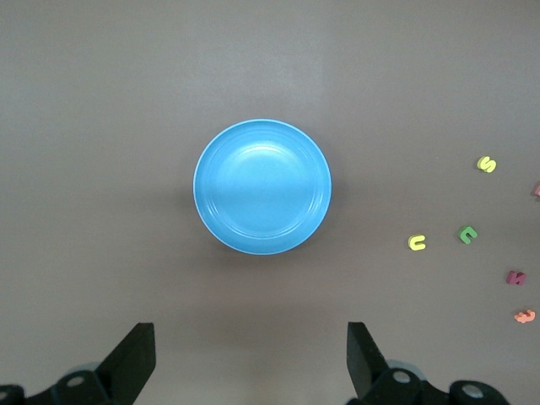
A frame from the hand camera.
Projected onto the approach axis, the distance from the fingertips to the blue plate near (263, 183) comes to 324 millimetres.
